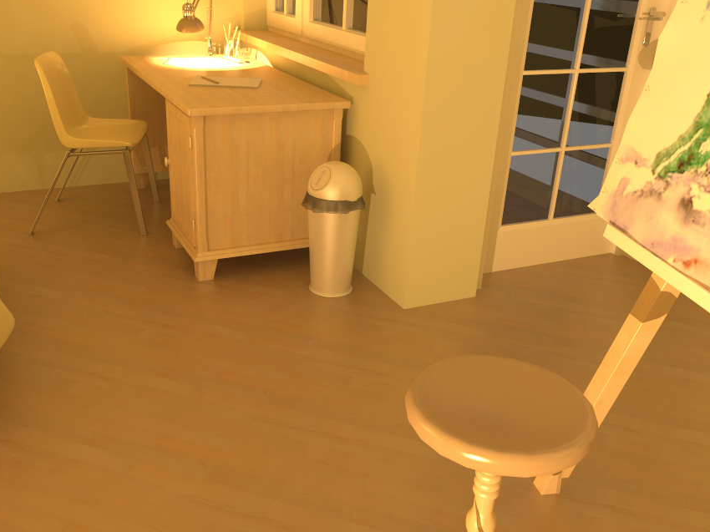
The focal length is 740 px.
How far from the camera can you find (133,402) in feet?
7.35

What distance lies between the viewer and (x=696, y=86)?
156 centimetres

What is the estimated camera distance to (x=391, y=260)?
2.98 metres

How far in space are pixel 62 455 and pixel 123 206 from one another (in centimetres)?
210

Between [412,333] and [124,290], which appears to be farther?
[124,290]

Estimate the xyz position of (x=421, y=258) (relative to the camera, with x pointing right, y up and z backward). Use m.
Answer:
(0.26, 0.03, -2.88)

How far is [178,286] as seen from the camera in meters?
3.01

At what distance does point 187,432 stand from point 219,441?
105 millimetres

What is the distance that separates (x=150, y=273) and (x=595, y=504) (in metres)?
1.99

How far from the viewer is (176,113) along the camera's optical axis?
9.80 feet

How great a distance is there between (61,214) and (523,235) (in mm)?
2274

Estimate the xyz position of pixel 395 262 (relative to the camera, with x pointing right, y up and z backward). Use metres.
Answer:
(0.16, 0.01, -2.95)

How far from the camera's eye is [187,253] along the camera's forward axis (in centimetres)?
334

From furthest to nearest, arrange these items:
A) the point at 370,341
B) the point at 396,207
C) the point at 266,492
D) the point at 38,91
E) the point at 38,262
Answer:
the point at 38,91 → the point at 38,262 → the point at 396,207 → the point at 370,341 → the point at 266,492

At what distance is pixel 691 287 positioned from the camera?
144 cm

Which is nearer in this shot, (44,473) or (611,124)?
(44,473)

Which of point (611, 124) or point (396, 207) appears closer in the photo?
point (396, 207)

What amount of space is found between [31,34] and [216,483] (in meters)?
2.85

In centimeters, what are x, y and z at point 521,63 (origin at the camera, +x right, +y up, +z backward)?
(66, 80, -297)

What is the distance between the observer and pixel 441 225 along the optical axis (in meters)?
2.86

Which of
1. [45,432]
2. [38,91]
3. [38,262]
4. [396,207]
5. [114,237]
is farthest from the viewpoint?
[38,91]

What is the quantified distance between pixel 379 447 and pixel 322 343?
61 cm

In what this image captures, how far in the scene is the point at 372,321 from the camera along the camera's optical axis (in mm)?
2819
